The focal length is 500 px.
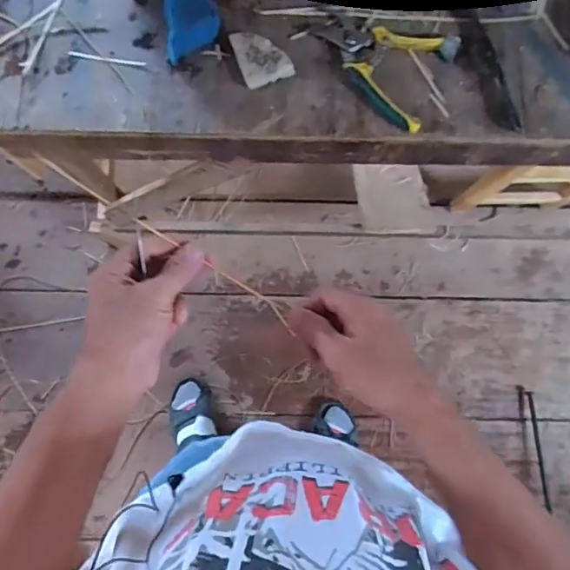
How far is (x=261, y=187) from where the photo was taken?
1.329 metres

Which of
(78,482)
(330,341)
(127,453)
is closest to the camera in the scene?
(78,482)

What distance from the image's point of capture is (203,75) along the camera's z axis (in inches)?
24.77

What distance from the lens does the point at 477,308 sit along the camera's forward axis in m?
1.309

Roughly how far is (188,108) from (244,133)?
0.077 metres

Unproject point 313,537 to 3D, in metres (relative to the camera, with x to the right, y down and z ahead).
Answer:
(0.017, 0.153, 0.306)

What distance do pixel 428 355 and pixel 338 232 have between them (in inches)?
15.94

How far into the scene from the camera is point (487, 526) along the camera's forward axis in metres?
0.346

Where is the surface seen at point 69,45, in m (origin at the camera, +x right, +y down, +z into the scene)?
(-0.273, -0.303, 0.637)

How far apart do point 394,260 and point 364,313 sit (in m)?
0.923

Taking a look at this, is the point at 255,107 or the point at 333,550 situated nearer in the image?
the point at 333,550

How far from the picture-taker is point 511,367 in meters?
1.301

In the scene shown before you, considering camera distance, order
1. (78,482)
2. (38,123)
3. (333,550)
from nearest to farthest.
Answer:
1. (333,550)
2. (78,482)
3. (38,123)

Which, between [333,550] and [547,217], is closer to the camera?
[333,550]

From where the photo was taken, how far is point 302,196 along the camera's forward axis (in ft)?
4.395

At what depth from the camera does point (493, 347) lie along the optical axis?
1307 mm

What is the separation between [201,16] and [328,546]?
0.596 m

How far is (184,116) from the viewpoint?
633mm

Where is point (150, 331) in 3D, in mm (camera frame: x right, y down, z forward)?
(-101, 35, 380)

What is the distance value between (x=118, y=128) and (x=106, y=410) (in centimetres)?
39.2

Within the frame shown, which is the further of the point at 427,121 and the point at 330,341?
the point at 427,121

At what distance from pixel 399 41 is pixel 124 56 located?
0.350 m

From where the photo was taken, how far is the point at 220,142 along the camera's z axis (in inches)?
25.96
